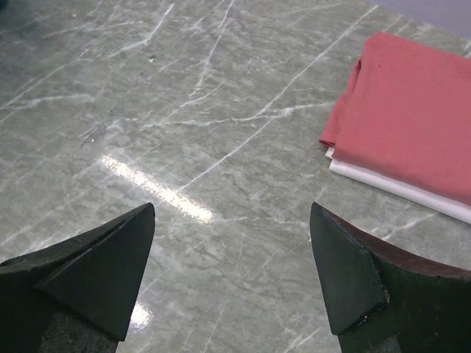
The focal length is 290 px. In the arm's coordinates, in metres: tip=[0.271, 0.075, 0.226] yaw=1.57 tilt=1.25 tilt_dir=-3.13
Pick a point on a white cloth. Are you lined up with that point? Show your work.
White cloth: pixel (447, 206)
Going straight down, the gripper lands at: (242, 256)
Error right in the image: about 0.254 m
Error up in the image: about 0.059 m
Image right, in the arm's axes = (cos(yaw), sin(yaw)) = (cos(1.57), sin(1.57)) = (0.001, 1.000)
Image up, in the arm's axes = (-sin(yaw), cos(yaw)) = (-1.000, 0.001)
Move = error right * image right + error up * image up = 0.254 * (0.001, 1.000) + 0.059 * (-1.000, 0.001) = (-0.059, 0.254) m
Target = tip + move = (0.271, 0.075) + (-0.059, 0.254) = (0.212, 0.329) m
Length of the move = sqrt((-0.059)^2 + 0.254^2) = 0.261 m
Lined up (within 0.02 m)? 0.261 >= 0.02, so no
